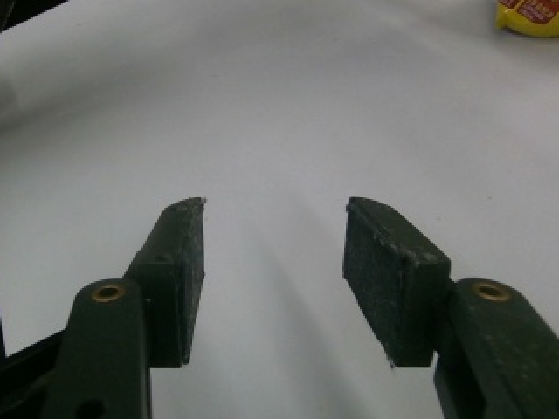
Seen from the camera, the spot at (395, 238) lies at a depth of 7.9 centimeters.
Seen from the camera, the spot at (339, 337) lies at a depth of 14.9 centimeters.
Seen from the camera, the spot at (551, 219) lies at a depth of 16.5 centimeters.
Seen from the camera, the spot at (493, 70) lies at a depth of 21.4 centimeters.
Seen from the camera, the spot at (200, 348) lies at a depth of 15.2 centimeters.
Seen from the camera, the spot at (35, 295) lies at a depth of 17.3 centimeters.
